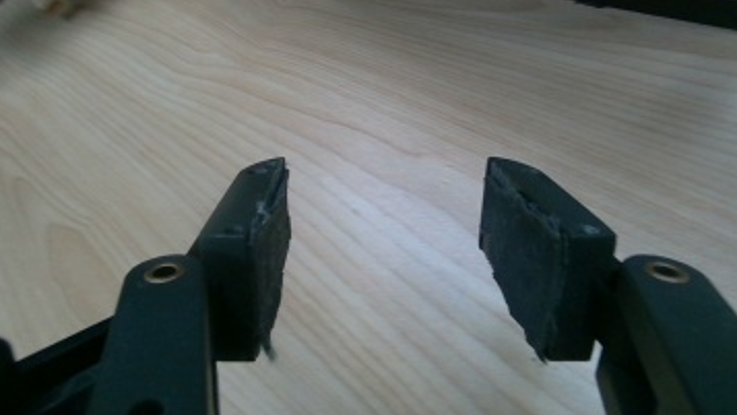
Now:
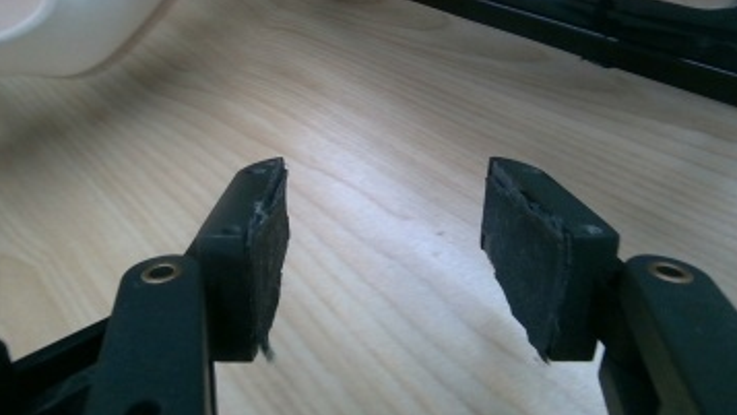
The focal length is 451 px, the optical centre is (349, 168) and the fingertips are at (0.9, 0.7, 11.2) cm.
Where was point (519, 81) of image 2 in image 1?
[519, 28]
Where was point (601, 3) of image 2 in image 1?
out of view
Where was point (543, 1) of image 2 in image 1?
out of view
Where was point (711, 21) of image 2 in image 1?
out of view
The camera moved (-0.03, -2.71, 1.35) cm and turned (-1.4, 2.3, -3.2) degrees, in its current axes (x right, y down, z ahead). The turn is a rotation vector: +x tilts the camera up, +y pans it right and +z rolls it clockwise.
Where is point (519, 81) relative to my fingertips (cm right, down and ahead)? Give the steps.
Same point in image 1: (519, 28)
Lens distortion: small
Without the rotation = (519, 28) rotated by (1.4, -2.3, 3.2) degrees = (508, 27)
Disparity in y = 27 − 81 = -54 px
Pixels from centre = 27 − 168 = -141 px
Depth = (focal length × move down − pixels from centre × move ahead) ÷ disparity = (451 × (-2.71) − (-141) × 1.35) ÷ (-54) = (-1222.21 − (-190.35)) ÷ (-54) = -1031.86 ÷ (-54) = 19.1 cm
Right of the camera = (x − centre x) × depth ÷ focal length = (519 − 349) × 19.1 ÷ 451 = 7.2 cm
Down from the camera = (y − centre y) × depth ÷ focal length = (81 − 168) × 19.1 ÷ 451 = -3.7 cm
Offset = (right, down, depth) − fingertips = (7.2, -3.7, 19.1) − (0.9, 0.7, 11.2) = (6.3, -4.4, 7.9) cm
Between the fingers? no
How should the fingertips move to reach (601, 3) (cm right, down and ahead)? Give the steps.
Same point in image 1: out of view, so can't triangulate
Depth by eye ≈ 18.4 cm
Right of the camera = (x − centre x) × depth ÷ focal length = (601 − 349) × 18.4 ÷ 451 = 10.3 cm
Down from the camera = (y − centre y) × depth ÷ focal length = (3 − 168) × 18.4 ÷ 451 = -6.7 cm
Offset = (right, down, depth) − fingertips = (10.3, -6.7, 18.4) − (0.9, 0.7, 11.2) = (9.4, -7.4, 7.2) cm
Between the fingers? no
